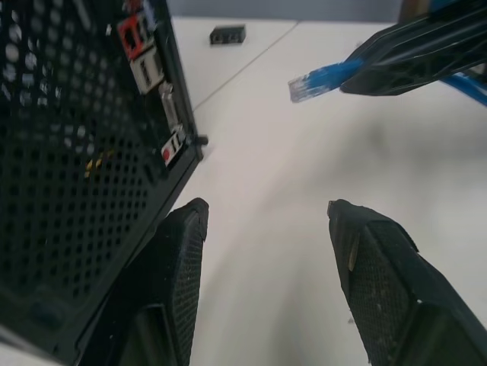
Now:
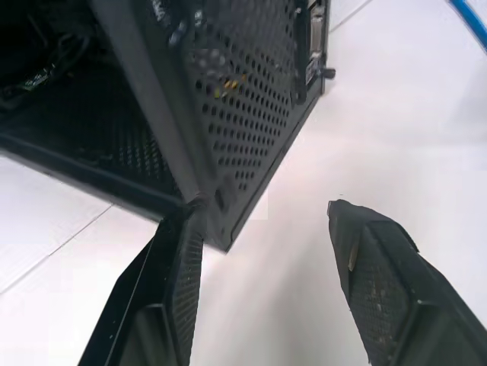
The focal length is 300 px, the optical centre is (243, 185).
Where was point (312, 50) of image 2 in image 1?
[171, 124]
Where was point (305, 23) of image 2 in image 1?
[145, 103]
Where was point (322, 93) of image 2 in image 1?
[200, 158]
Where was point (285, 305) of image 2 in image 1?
out of view
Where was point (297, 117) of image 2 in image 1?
[165, 191]
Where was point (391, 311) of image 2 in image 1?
on the gripper
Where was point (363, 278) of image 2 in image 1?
on the gripper
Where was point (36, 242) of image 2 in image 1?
out of view
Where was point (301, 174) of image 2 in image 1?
hidden
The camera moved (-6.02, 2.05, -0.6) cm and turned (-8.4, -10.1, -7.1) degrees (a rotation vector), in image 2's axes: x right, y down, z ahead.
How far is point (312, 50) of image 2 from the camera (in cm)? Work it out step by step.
Same point in image 1: (171, 124)
Lens distortion: small
Corrected for the turn = (171, 124) rotated by (8.4, 10.1, 7.1) degrees = (234, 73)
Parallax in x = 234 - 312 = -78 px
Pixels from centre = 234 - 243 = -9 px
Depth = (focal length * move right - pixels from centre * move ahead) / parallax = (300 * (-6.02) - (-9) * (-0.6)) / (-78) = (-1806 - 5.4) / (-78) = -1811.4 / (-78) = 23.2 cm
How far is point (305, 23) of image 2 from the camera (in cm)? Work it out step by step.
Same point in image 1: (145, 103)
Lens distortion: small
Corrected for the turn = (145, 103) rotated by (8.4, 10.1, 7.1) degrees = (211, 49)
Parallax in x = 211 - 305 = -94 px
Pixels from centre = 211 - 243 = -32 px
Depth = (focal length * move right - pixels from centre * move ahead) / parallax = (300 * (-6.02) - (-32) * (-0.6)) / (-94) = (-1806 - 19.2) / (-94) = -1825.2 / (-94) = 19.4 cm
